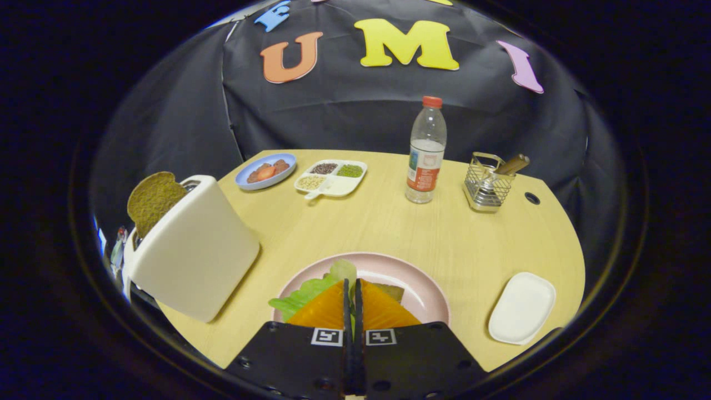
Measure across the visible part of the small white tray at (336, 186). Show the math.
Actual size ≈ 17.6 cm
Edge pixels: (294, 181), (364, 175)
Apparent size = √((364 - 294)² + (181 - 175)²) = 70 px
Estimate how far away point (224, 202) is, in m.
0.18
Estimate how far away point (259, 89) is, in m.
0.56
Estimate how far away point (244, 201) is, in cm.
40.5
